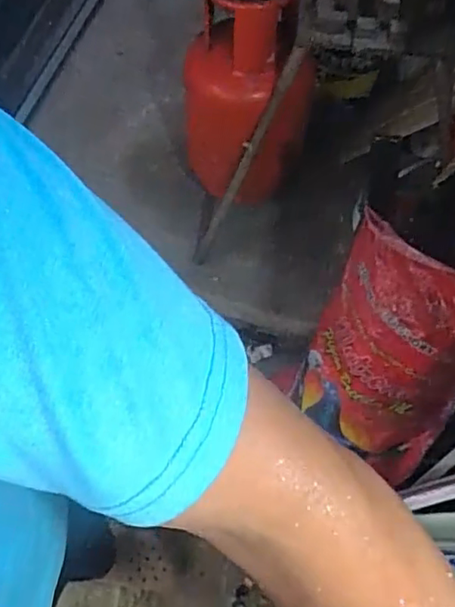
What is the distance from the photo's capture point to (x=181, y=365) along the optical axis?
0.667 ft

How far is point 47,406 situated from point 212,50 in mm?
1299

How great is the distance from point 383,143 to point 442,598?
1.21 meters

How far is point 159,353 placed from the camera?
0.20m

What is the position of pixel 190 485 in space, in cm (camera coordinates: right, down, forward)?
(-1.3, 6.4, 21.4)

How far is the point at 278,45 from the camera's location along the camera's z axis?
3.734 feet

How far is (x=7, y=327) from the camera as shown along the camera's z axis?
0.17 meters

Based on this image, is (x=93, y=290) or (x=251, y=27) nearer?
(x=93, y=290)

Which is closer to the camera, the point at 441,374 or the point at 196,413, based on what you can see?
the point at 196,413

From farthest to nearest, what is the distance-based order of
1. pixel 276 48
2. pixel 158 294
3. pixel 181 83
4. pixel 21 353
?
pixel 181 83, pixel 276 48, pixel 158 294, pixel 21 353

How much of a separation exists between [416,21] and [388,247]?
1.544 ft

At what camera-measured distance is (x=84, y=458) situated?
19.2cm

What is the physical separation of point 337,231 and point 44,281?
126.2 cm

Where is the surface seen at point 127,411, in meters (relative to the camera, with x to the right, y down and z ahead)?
(-0.032, 0.035, 0.192)

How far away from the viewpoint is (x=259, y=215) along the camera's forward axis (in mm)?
1435

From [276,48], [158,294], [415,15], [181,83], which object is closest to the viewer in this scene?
[158,294]

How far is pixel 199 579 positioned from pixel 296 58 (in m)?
1.06

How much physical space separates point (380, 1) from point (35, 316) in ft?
3.35

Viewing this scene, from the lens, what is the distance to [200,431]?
21.0cm

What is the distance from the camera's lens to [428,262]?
81.9 cm

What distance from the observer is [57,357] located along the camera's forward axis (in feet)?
0.57

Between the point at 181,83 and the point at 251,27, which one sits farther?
the point at 181,83

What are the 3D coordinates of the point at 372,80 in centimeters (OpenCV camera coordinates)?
(37.0, -57.0, 149.4)
